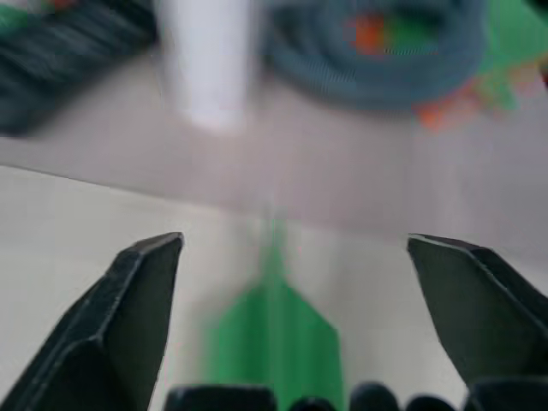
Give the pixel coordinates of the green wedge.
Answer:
(274,347)

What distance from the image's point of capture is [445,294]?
0.276 feet

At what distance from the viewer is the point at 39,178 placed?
208 millimetres

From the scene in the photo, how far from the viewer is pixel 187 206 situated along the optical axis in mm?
208

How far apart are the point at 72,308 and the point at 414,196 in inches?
8.83

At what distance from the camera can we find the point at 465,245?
8.0cm

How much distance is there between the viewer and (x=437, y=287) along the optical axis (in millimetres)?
88

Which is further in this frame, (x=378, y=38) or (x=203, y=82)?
(x=378, y=38)

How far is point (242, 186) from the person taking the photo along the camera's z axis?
0.221m

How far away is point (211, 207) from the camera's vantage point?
210mm

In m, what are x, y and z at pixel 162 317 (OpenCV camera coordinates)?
(-0.028, 0.028, 0.083)

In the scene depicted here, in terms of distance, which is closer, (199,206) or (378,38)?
(199,206)

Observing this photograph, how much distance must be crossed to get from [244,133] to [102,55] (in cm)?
12.2

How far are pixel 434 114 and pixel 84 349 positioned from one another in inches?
11.42

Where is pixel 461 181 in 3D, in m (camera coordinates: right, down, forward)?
(0.141, -0.016, 0.251)

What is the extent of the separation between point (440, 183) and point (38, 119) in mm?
286

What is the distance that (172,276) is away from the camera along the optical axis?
0.095 m

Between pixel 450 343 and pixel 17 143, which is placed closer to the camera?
pixel 450 343
